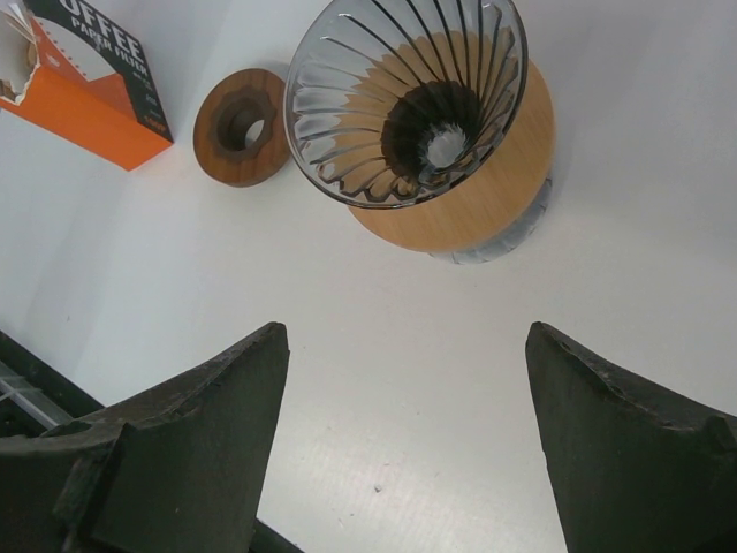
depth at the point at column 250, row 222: 43.2 cm.
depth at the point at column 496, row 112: 19.6 cm.
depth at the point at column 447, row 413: 33.8 cm.
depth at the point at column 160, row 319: 45.9 cm.
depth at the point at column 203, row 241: 45.1 cm.
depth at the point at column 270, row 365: 13.1 cm.
